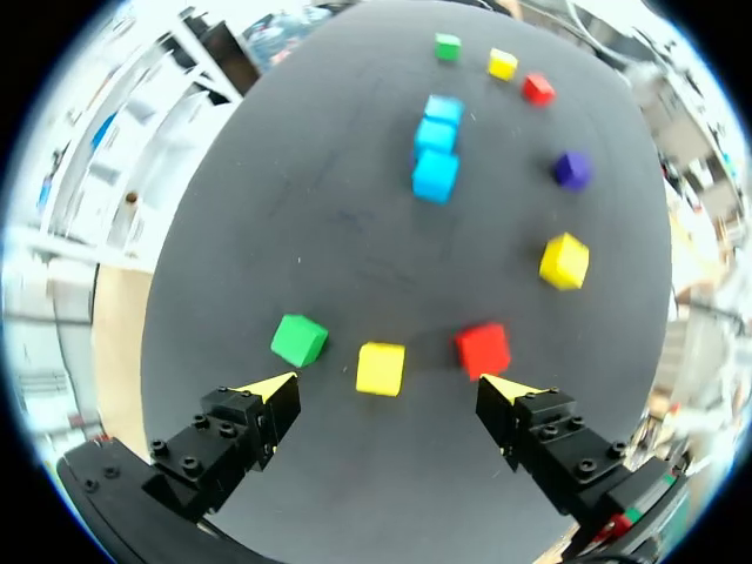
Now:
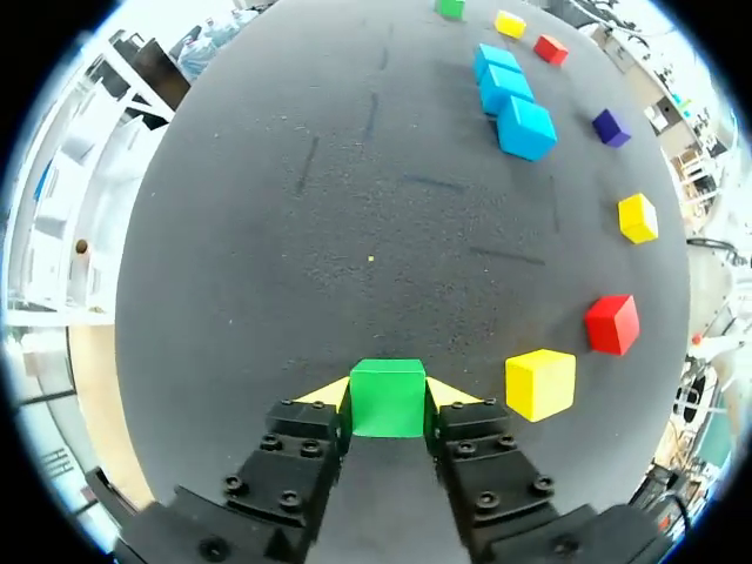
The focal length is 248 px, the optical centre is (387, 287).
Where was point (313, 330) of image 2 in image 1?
[261, 296]
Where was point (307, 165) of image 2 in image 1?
[280, 198]
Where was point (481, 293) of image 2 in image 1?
[357, 297]
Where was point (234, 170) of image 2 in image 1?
[243, 193]
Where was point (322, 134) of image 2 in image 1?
[294, 177]
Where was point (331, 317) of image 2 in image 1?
[271, 291]
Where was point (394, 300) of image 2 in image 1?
[303, 289]
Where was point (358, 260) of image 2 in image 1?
[291, 262]
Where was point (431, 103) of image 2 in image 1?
[371, 156]
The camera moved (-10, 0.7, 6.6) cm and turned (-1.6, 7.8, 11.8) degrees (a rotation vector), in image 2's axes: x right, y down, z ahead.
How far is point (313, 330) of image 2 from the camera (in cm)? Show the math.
Match in image 1: (261, 296)
Lens distortion: too large to triangulate
Depth by eye: about 12.4 cm
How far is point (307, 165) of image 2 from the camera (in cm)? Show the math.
Match in image 1: (280, 198)
Lens distortion: too large to triangulate
Depth by eye: about 13.1 cm
